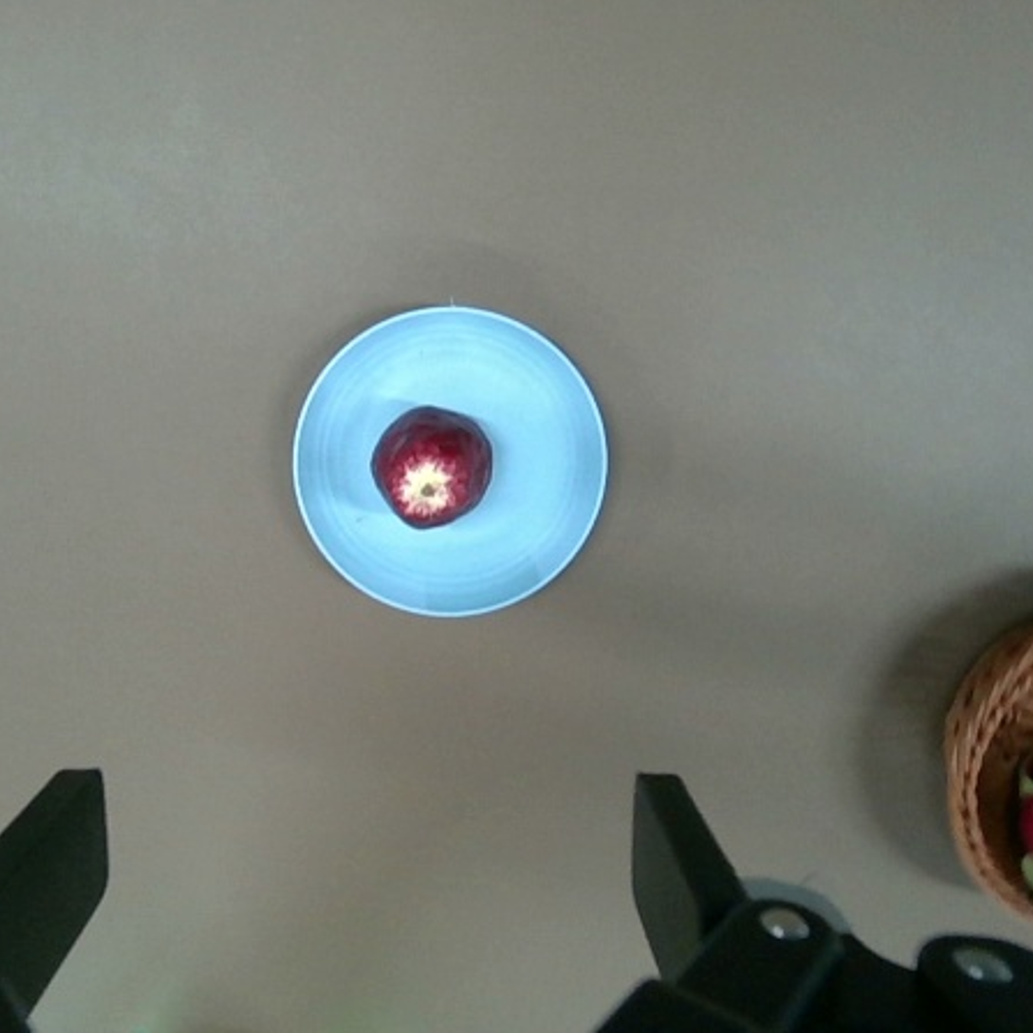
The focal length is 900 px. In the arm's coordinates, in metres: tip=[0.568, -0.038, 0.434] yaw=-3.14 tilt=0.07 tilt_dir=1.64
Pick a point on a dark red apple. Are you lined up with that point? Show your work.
Dark red apple: pixel (430, 461)
Going straight down, the gripper lands at: (404, 496)
Offset right in the picture: about 0.016 m
Offset up in the picture: about 0.020 m
Picture right, in the arm's axes = (cos(yaw), sin(yaw)) = (cos(-3.14), sin(-3.14)) = (-1.000, -0.002)
Picture up, in the arm's axes = (-sin(yaw), cos(yaw)) = (0.002, -1.000)
Move = offset right * picture right + offset up * picture up = 0.016 * (-1.000, -0.002) + 0.020 * (0.002, -1.000) = (-0.016, -0.020) m
New position = tip + move = (0.568, -0.038) + (-0.016, -0.020) = (0.552, -0.058) m
Distance to move = sqrt((-0.016)^2 + (-0.020)^2) = 0.026 m
Lined up (within 0.02 m)? 0.026 >= 0.02, so no
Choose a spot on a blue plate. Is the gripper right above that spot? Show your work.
Blue plate: pixel (477, 363)
Going straight down, the gripper lands at: (404, 496)
Offset right in the picture: about 0.047 m
Offset up in the picture: about 0.073 m
Picture right, in the arm's axes = (cos(yaw), sin(yaw)) = (cos(-3.14), sin(-3.14)) = (-1.000, -0.002)
Picture up, in the arm's axes = (-sin(yaw), cos(yaw)) = (0.002, -1.000)
Move = offset right * picture right + offset up * picture up = 0.047 * (-1.000, -0.002) + 0.073 * (0.002, -1.000) = (-0.047, -0.073) m
New position = tip + move = (0.568, -0.038) + (-0.047, -0.073) = (0.521, -0.111) m
Distance to move = sqrt((-0.047)^2 + (-0.073)^2) = 0.087 m
Lined up (within 0.02 m)? 0.087 >= 0.02, so no
